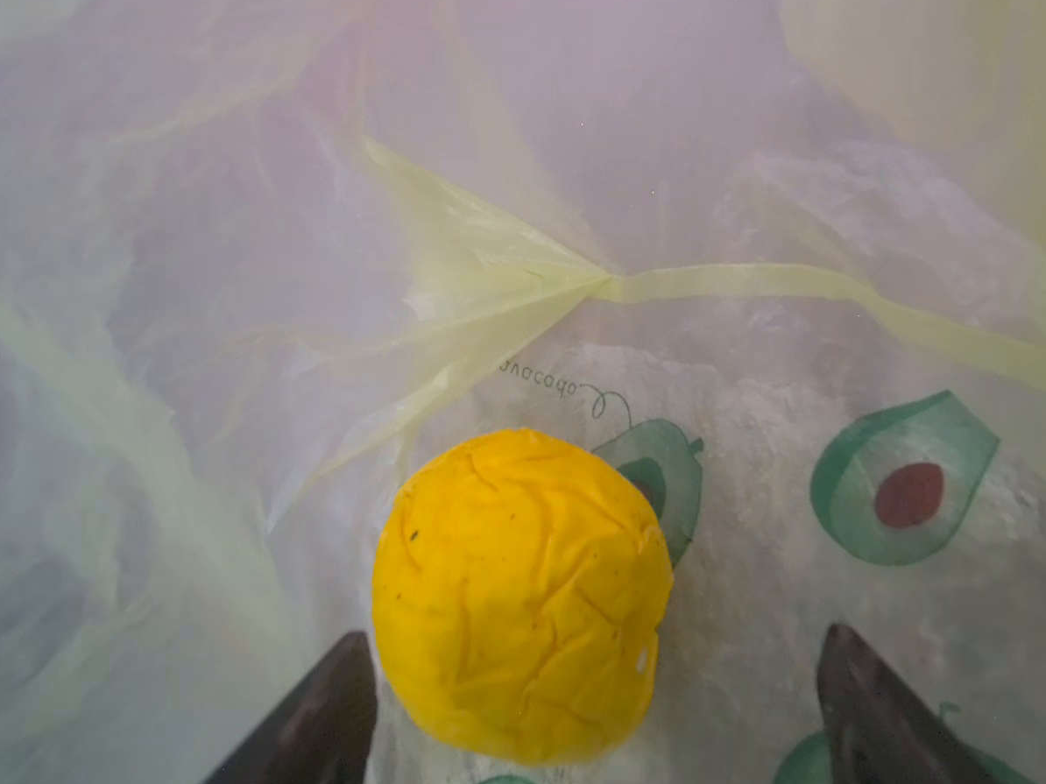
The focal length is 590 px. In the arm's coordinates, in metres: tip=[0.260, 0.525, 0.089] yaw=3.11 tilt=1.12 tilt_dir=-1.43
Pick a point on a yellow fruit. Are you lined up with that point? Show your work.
Yellow fruit: pixel (525, 576)
Spot straight below the gripper: (639, 684)
Error right in the picture ≈ -0.016 m
Error up in the picture ≈ 0.015 m
Picture right, in the arm's axes = (cos(yaw), sin(yaw)) = (cos(3.11), sin(3.11)) = (-1.000, 0.032)
Picture up, in the arm's axes = (-sin(yaw), cos(yaw)) = (-0.032, -1.000)
Move = error right × picture right + error up × picture up = -0.016 × (-1.000, 0.032) + 0.015 × (-0.032, -1.000) = (0.016, -0.016) m
Goal = tip + move = (0.260, 0.525) + (0.016, -0.016) = (0.276, 0.509) m
Distance to move = √(0.016² + (-0.016)²) = 0.023 m
Lined up (within 0.02 m)? 0.023 ≥ 0.02, so no
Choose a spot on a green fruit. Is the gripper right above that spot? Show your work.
Green fruit: pixel (653, 453)
Spot straight below the gripper: (639, 684)
Error right in the picture ≈ -0.002 m
Error up in the picture ≈ 0.062 m
Picture right, in the arm's axes = (cos(yaw), sin(yaw)) = (cos(3.11), sin(3.11)) = (-1.000, 0.032)
Picture up, in the arm's axes = (-sin(yaw), cos(yaw)) = (-0.032, -1.000)
Move = error right × picture right + error up × picture up = -0.002 × (-1.000, 0.032) + 0.062 × (-0.032, -1.000) = (0.000, -0.062) m
Goal = tip + move = (0.260, 0.525) + (0.000, -0.062) = (0.260, 0.463) m
Distance to move = √(0.000² + (-0.062)²) = 0.062 m
Lined up (within 0.02 m)? 0.062 ≥ 0.02, so no
